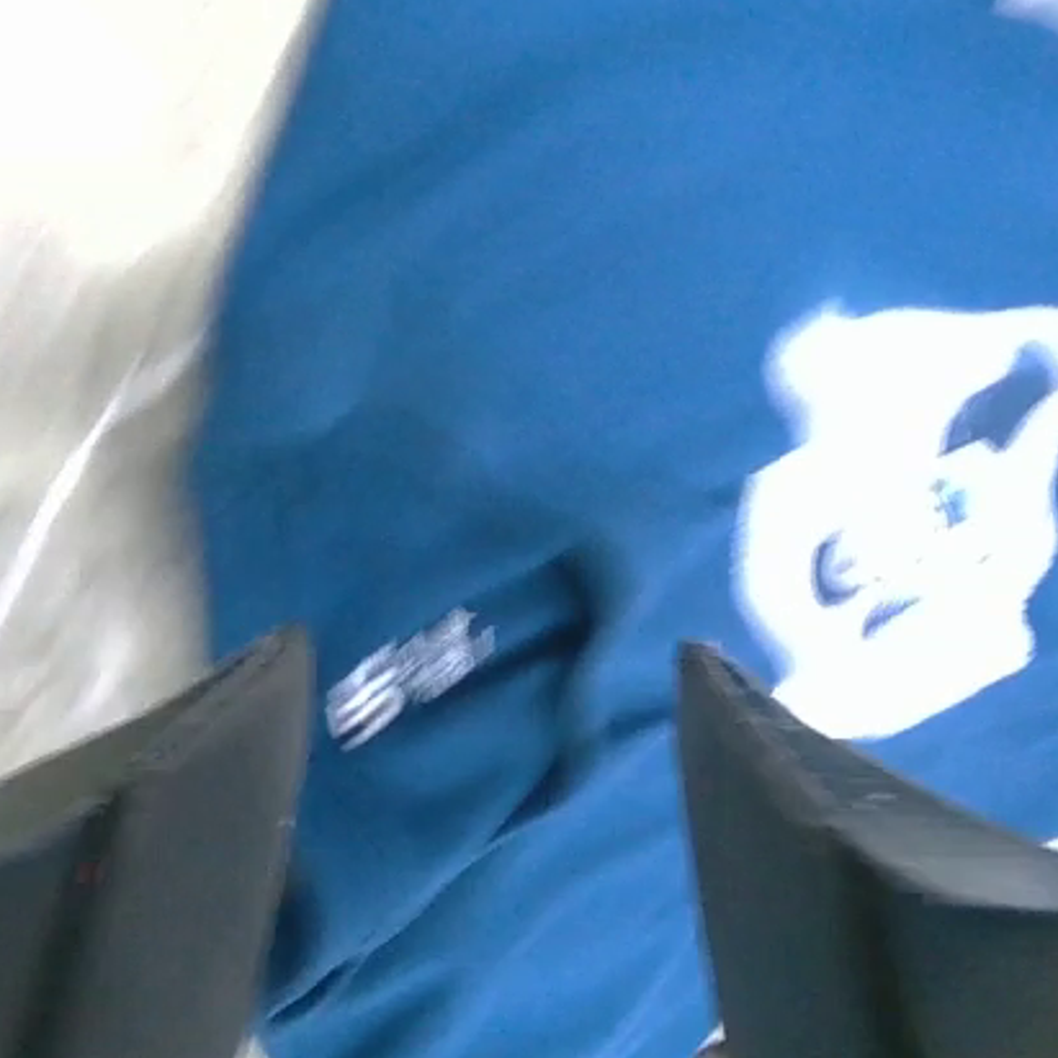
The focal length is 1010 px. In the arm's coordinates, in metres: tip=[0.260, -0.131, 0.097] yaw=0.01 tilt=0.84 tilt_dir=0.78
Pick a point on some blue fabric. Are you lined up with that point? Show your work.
Blue fabric: at (588, 158)
Where the gripper would land if lowered straight down: (262, 522)
Error right in the image ≈ 0.082 m
Error up in the image ≈ 0.072 m
Image right, in the arm's axes = (cos(yaw), sin(yaw)) = (cos(0.01), sin(0.01)) = (1.000, 0.010)
Image up, in the arm's axes = (-sin(yaw), cos(yaw)) = (-0.010, 1.000)
Move = error right × image right + error up × image up = 0.082 × (1.000, 0.010) + 0.072 × (-0.010, 1.000) = (0.081, 0.073) m
Goal = tip + move = (0.260, -0.131) + (0.081, 0.073) = (0.341, -0.058) m
Length of the move = √(0.081² + 0.073²) = 0.109 m
Lined up (within 0.02 m)? 0.109 ≥ 0.02, so no
